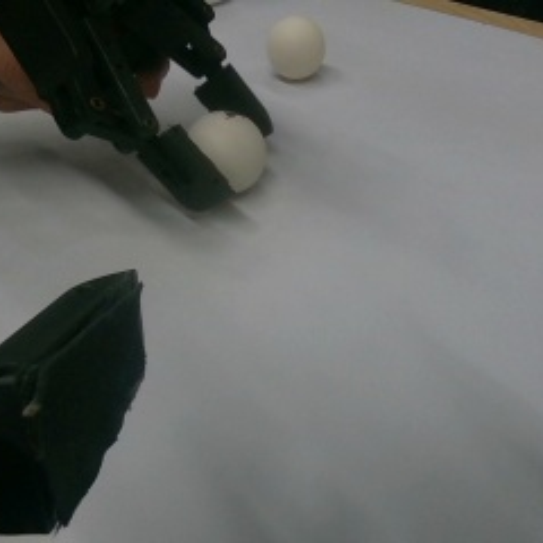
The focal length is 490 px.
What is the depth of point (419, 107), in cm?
31.3
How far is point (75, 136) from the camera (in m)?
0.20
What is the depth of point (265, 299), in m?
0.20
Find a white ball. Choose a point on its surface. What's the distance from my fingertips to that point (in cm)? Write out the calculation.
Where the fingertips would meet: at (339, 299), depth ≈ 11.2 cm
White ball: at (295, 39), depth ≈ 31.9 cm
Ahead = object depth - fingertip depth = 31.9 - 11.2 = 20.7 cm
Right of the fingertips ≈ -1.2 cm
Down from the fingertips ≈ -15.7 cm
Straight-line distance = sqrt(ahead^2 + right^2 + down^2) = sqrt(20.7^2 + (-1.2)^2 + (-15.7)^2) = 26.0 cm
